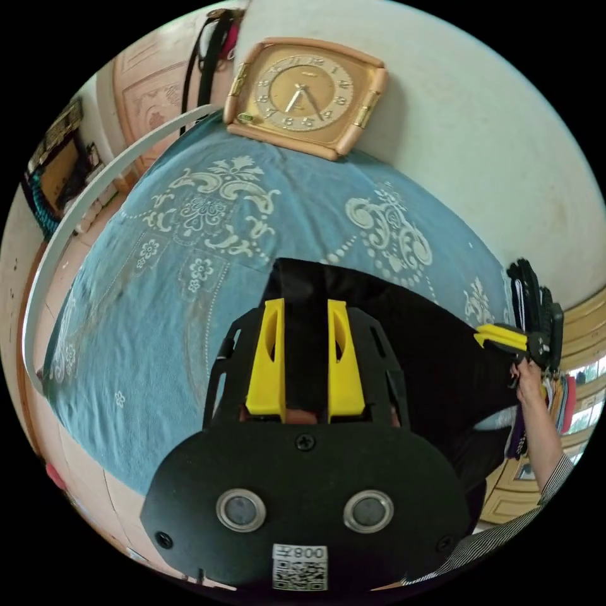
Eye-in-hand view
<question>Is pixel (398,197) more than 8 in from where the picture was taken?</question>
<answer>yep</answer>
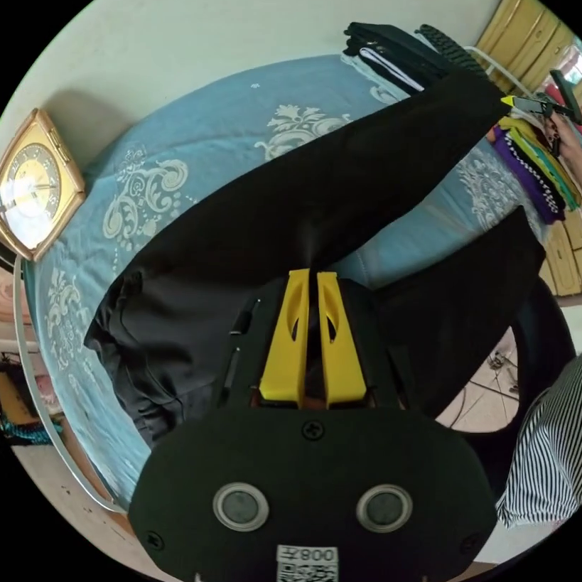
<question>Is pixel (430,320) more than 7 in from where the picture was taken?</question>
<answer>yep</answer>
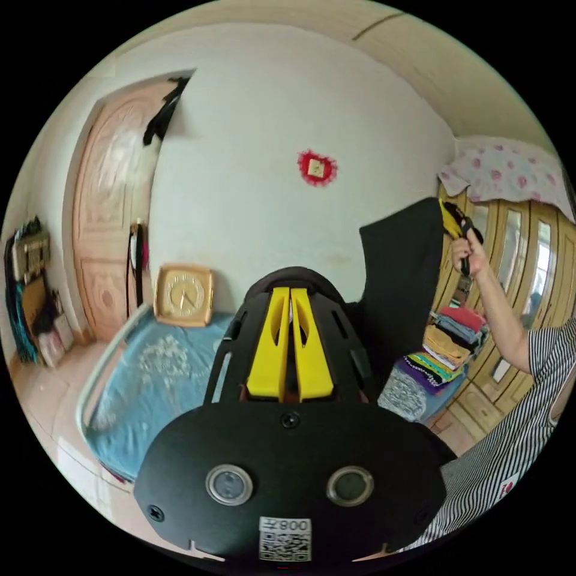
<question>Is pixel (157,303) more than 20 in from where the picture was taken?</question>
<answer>yep</answer>
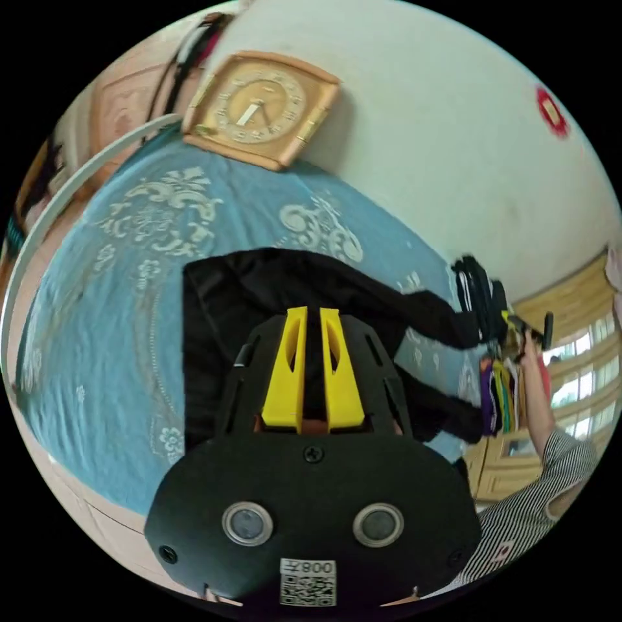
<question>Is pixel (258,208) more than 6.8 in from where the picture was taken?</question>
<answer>yep</answer>
